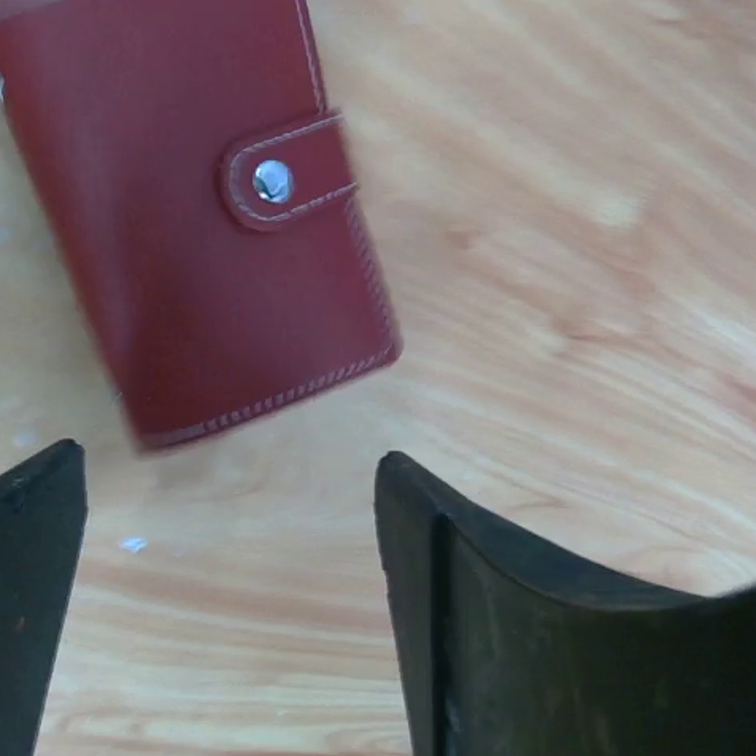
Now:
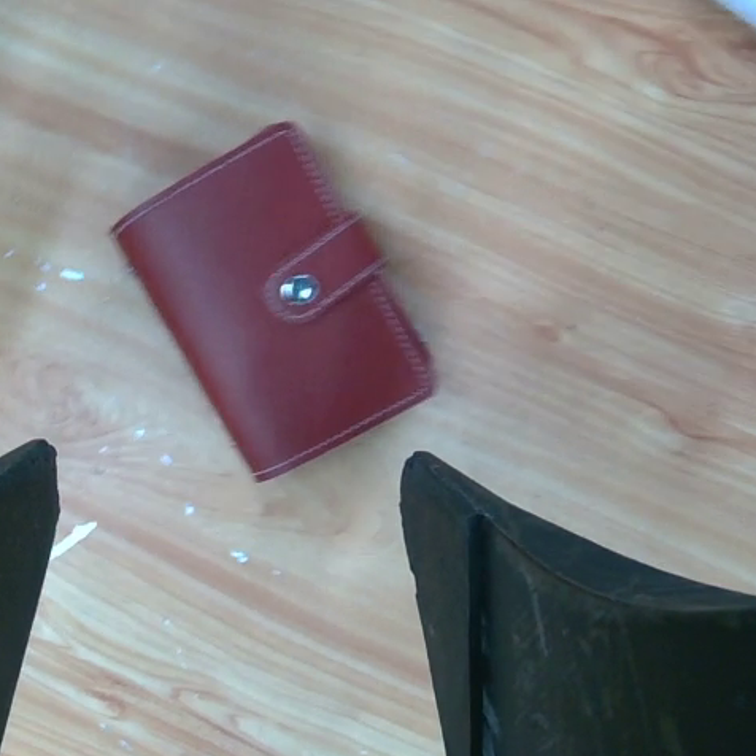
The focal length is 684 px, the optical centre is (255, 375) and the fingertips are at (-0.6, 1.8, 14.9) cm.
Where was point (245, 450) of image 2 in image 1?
[140, 409]
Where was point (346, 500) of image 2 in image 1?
[263, 452]
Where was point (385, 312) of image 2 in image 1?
[358, 241]
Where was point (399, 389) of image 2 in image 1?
[364, 347]
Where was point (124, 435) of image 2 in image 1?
out of view
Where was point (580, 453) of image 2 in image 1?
[485, 365]
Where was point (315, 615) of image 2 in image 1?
[225, 588]
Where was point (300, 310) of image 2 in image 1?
[267, 210]
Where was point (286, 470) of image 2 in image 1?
[213, 436]
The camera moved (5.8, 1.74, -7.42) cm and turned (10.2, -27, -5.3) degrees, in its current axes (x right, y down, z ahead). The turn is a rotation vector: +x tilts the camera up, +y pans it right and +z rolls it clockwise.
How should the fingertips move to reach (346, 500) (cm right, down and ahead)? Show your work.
In image 1: (263, 452)
Lens distortion: small
Without the rotation = (263, 452) rotated by (-10.2, 27, 5.3) degrees = (606, 617)
Shift in x = 606 - 346 = 260 px
Pixels from centre = 606 - 255 = 351 px
Depth = (focal length * move right - pixels from centre * move ahead) / shift = (684 * 5.8 - 351 * (-7.42)) / 260 = (3967.2 - (-2604.42)) / 260 = 6571.62 / 260 = 25.3 cm
Right of the camera = (x - centre x) * depth / focal length = (346 - 255) * 25.3 / 684 = 3.4 cm
Down from the camera = (y - centre y) * depth / focal length = (500 - 375) * 25.3 / 684 = 4.6 cm
From the fingertips = (right, down, depth) - fingertips = (3.4, 4.6, 25.3) - (-0.6, 1.8, 14.9) = (4.0, 2.8, 10.4) cm
Would closing now pinch that exact spot? no
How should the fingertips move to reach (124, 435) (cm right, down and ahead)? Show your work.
In image 1: out of view, so can't triangulate
Depth: about 26.5 cm
Right of the camera = (x - centre x) * depth / focal length = (124 - 255) * 26.5 / 684 = -5.1 cm
Down from the camera = (y - centre y) * depth / focal length = (435 - 375) * 26.5 / 684 = 2.3 cm
From the fingertips = (right, down, depth) - fingertips = (-5.1, 2.3, 26.5) - (-0.6, 1.8, 14.9) = (-4.5, 0.5, 11.6) cm
Would closing now pinch that exact spot? no
